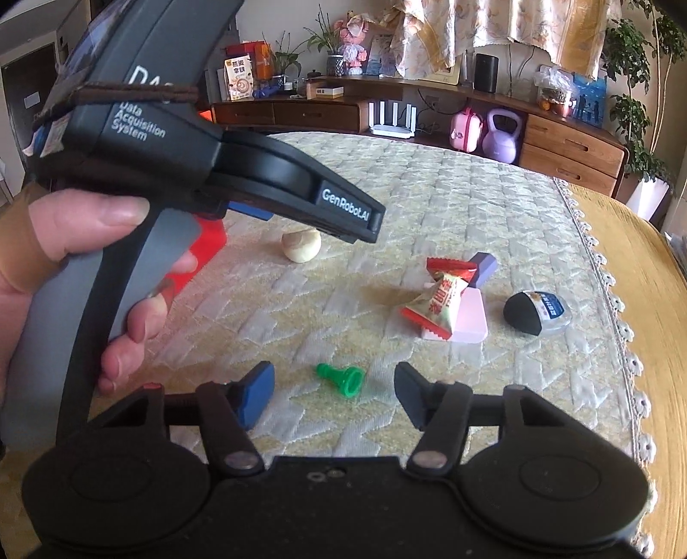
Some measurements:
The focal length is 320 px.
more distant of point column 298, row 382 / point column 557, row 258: Point column 557, row 258
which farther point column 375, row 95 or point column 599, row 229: Point column 375, row 95
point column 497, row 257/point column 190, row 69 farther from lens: Point column 497, row 257
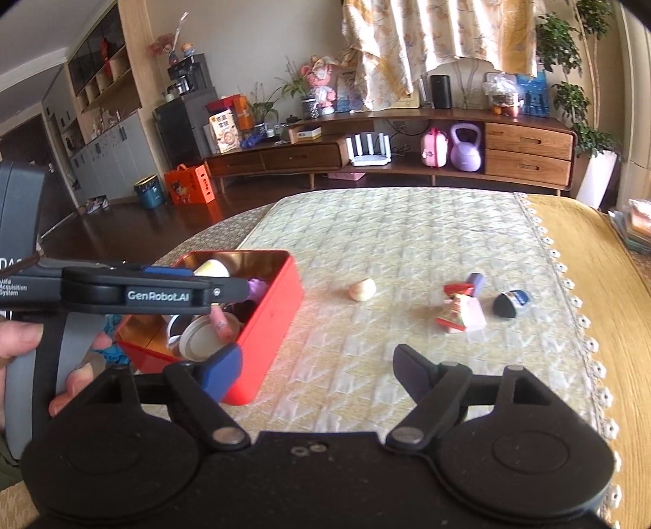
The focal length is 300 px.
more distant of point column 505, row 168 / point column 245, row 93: Point column 245, row 93
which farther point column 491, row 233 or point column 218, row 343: Point column 491, row 233
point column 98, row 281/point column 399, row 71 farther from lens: Point column 399, row 71
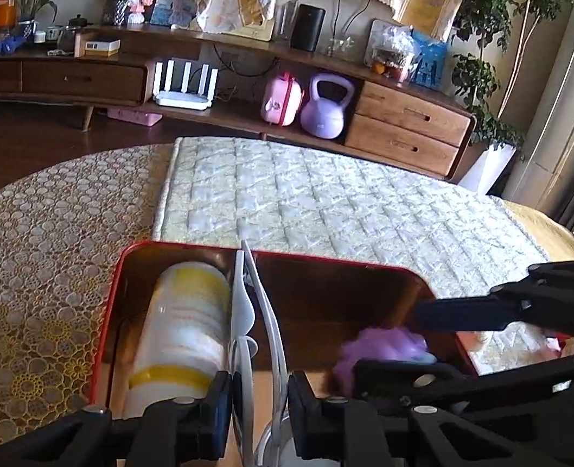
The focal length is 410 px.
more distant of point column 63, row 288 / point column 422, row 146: Point column 422, row 146
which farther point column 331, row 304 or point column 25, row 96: Point column 25, row 96
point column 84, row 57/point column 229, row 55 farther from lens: Point column 229, row 55
